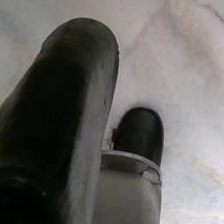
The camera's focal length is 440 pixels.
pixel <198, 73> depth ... 62.7 cm
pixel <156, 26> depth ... 62.7 cm
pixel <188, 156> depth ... 64.0 cm
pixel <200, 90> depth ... 62.9 cm
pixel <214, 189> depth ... 63.9 cm
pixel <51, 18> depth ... 64.3 cm
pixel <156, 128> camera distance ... 62.9 cm
